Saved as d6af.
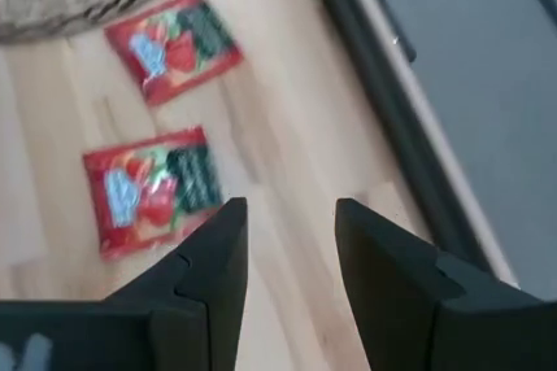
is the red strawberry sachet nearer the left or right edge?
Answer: left
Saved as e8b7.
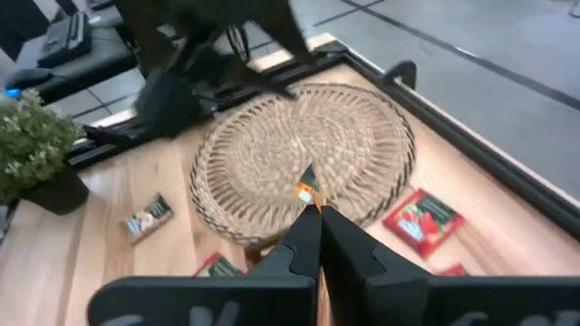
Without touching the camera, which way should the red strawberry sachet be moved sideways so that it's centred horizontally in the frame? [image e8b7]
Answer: left
